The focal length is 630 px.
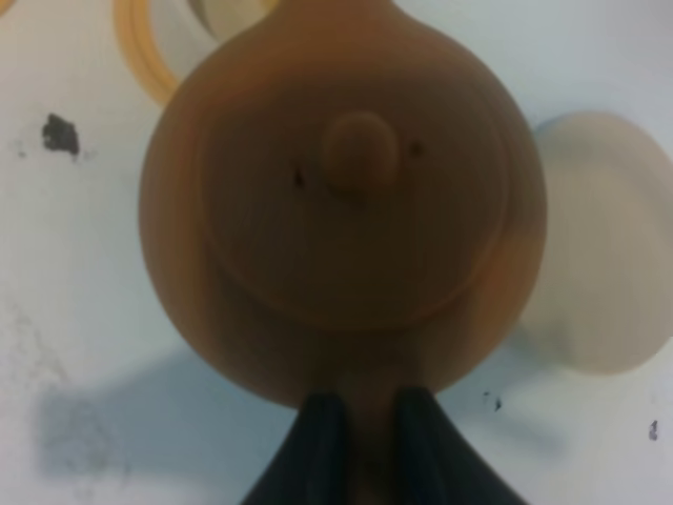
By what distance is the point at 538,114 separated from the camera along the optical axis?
0.259 m

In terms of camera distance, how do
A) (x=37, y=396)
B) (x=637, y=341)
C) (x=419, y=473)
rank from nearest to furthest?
(x=419, y=473) < (x=37, y=396) < (x=637, y=341)

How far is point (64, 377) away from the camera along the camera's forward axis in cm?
17.2

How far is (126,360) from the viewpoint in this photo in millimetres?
179

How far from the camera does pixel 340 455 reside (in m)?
0.098

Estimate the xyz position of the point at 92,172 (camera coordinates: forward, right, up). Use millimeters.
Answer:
(176, -67, 24)

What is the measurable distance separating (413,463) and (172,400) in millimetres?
109

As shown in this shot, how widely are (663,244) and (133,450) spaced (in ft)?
0.700

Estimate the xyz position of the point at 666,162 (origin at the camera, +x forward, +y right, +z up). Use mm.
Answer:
(260, 135, 38)

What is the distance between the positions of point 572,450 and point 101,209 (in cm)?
19.5

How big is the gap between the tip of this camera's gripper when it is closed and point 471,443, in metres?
0.123

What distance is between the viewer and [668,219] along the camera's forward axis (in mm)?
259

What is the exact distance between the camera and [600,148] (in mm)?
247

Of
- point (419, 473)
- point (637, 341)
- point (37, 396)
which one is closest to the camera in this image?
point (419, 473)

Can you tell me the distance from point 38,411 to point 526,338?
166 millimetres

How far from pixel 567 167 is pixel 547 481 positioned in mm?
119

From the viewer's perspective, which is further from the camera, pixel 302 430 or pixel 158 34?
pixel 158 34

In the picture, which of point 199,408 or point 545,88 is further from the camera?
point 545,88

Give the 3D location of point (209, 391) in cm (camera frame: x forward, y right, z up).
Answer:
(18.9, -3.7, -4.0)

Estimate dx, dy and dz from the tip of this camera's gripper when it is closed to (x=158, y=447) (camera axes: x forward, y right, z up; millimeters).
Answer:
(62, -55, -23)

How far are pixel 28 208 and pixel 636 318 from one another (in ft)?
0.719

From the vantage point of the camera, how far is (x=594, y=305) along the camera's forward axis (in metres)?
0.244

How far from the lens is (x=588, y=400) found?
0.255m

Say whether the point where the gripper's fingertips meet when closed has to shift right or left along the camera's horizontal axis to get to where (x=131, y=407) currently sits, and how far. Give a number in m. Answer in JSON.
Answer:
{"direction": "left", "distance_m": 0.061}

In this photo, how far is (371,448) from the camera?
0.106 metres

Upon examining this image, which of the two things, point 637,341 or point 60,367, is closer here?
point 60,367

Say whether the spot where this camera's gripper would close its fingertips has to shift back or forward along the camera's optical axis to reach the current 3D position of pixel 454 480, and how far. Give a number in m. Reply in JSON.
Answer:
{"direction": "back", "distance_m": 0.036}
